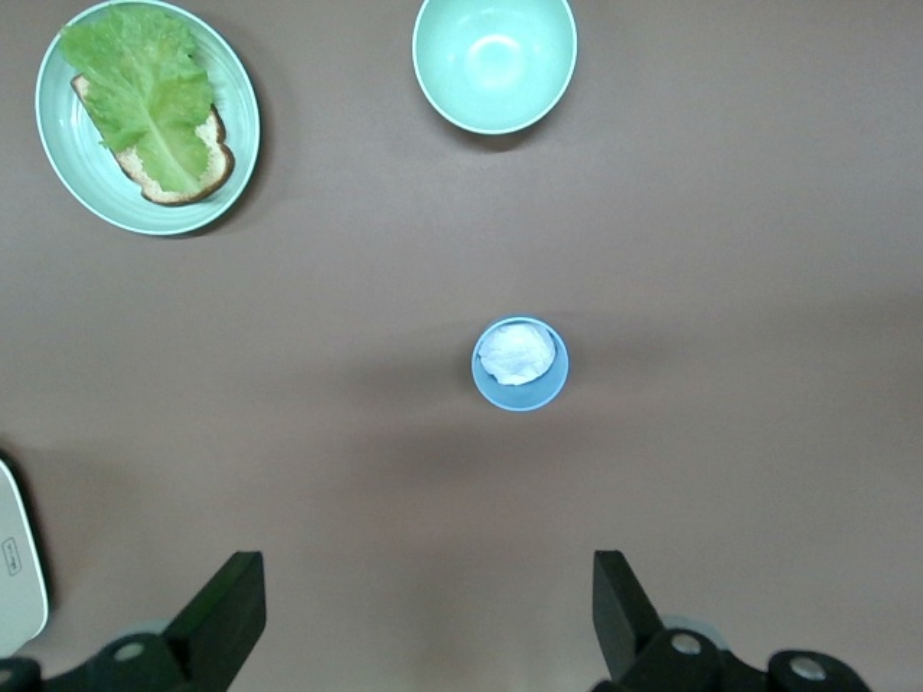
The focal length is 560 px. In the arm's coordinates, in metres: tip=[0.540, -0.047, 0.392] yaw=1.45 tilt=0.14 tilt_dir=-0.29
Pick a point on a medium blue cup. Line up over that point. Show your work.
Medium blue cup: at (514, 397)
Where the gripper would land: (464, 324)
Error right in the image ≈ 0.047 m
Error up in the image ≈ -0.069 m
Image right, in the arm's axes = (cos(yaw), sin(yaw)) = (cos(1.45), sin(1.45)) = (0.121, 0.993)
Image up, in the arm's axes = (-sin(yaw), cos(yaw)) = (-0.993, 0.121)
Move = error right × image right + error up × image up = 0.047 × (0.121, 0.993) + (-0.069) × (-0.993, 0.121) = (0.074, 0.038) m
Goal = tip + move = (0.540, -0.047) + (0.074, 0.038) = (0.614, -0.009) m
Length of the move = √(0.074² + 0.038²) = 0.083 m
Lined up to begin with (within 0.02 m)? 0.083 ≥ 0.02, so no
